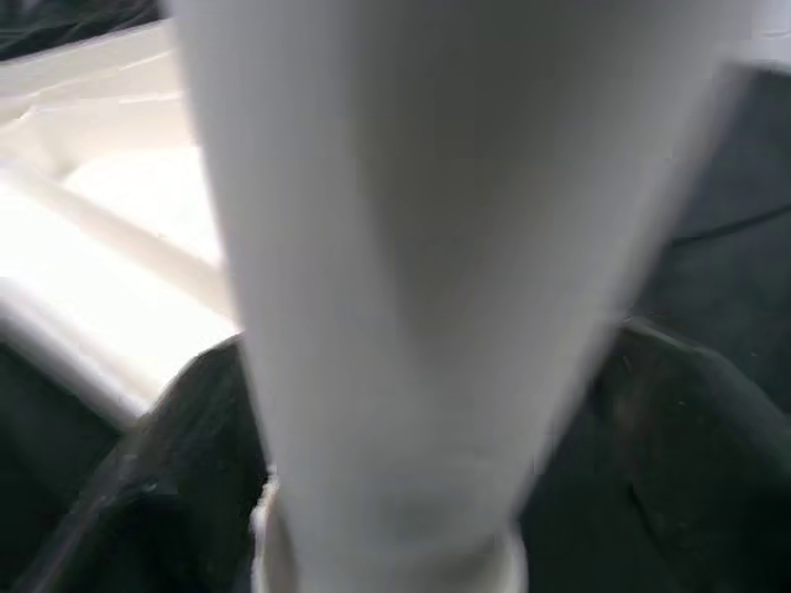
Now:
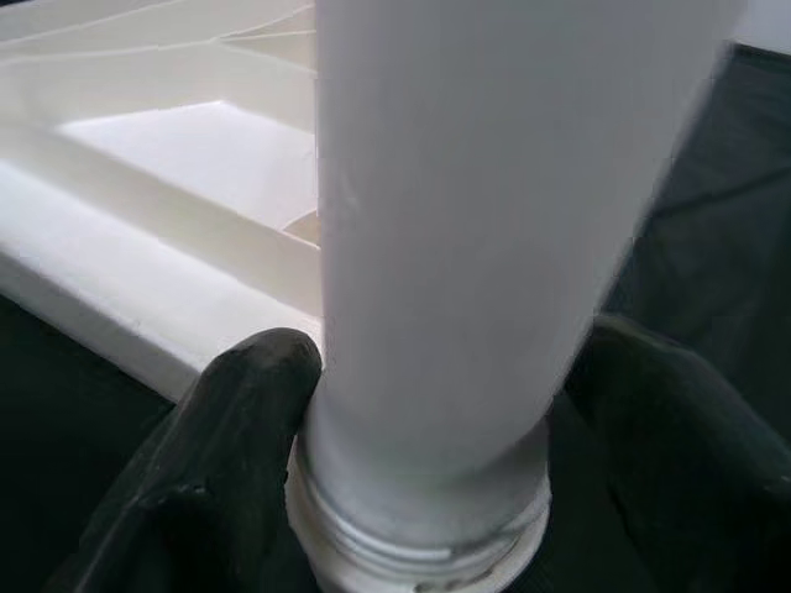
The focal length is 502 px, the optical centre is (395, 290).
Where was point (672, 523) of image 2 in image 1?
on the gripper
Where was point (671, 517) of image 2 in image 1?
on the gripper
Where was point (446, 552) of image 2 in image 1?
out of view
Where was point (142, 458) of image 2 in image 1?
on the gripper
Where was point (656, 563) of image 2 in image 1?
on the gripper
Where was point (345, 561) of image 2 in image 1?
out of view
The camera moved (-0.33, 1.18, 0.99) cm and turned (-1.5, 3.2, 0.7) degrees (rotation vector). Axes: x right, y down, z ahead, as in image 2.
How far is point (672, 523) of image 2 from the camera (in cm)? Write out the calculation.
Match in image 1: it moves with the camera, so can't triangulate
Depth ~ 6.3 cm
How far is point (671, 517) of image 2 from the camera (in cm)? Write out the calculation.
Match in image 1: it moves with the camera, so can't triangulate
Depth ~ 6.3 cm
